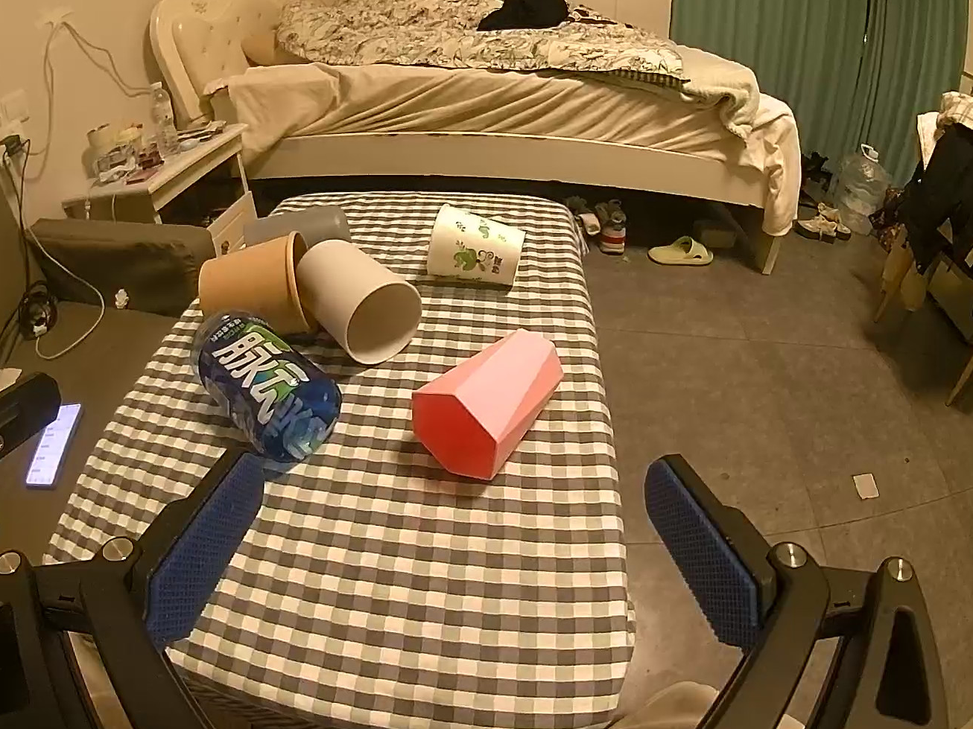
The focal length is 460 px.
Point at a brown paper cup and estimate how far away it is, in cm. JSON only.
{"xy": [256, 283], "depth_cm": 32.8}
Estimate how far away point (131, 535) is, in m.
0.222
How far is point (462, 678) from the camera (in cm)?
17.7
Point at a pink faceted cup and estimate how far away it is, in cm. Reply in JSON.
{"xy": [491, 402], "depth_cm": 24.9}
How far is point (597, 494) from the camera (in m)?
0.260
